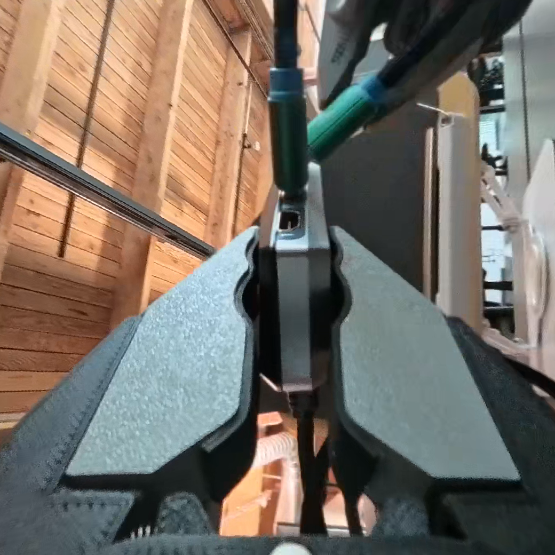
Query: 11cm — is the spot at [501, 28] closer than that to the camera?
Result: no
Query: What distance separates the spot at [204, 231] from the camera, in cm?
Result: approx. 496.5cm
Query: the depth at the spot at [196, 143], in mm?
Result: approx. 4804mm
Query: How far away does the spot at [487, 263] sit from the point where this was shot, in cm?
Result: approx. 239.1cm
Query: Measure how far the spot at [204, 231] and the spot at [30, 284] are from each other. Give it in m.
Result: approx. 2.265m
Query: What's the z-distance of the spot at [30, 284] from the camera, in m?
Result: approx. 2.931m
